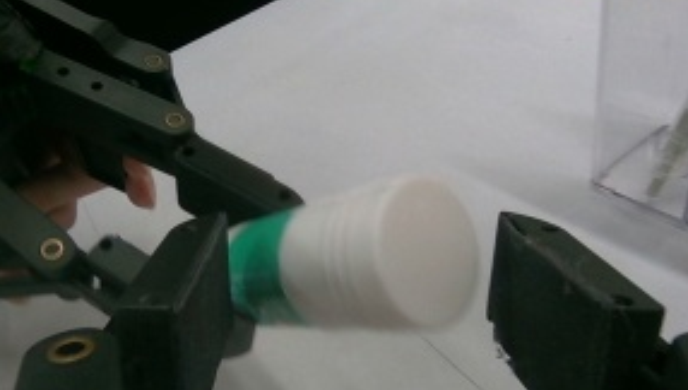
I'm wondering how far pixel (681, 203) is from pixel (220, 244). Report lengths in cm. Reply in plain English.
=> The distance from pixel (220, 244) to pixel (681, 203) is 18.5 cm.
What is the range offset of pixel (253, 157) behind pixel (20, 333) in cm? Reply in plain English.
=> Pixel (253, 157) is farther from the camera than pixel (20, 333) by 7.5 cm.
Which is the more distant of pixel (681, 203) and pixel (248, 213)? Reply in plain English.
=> Measured from the camera, the farther of pixel (681, 203) and pixel (248, 213) is pixel (681, 203).
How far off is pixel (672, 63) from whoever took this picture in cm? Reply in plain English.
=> The estimated depth of pixel (672, 63) from the camera is 17.9 cm.
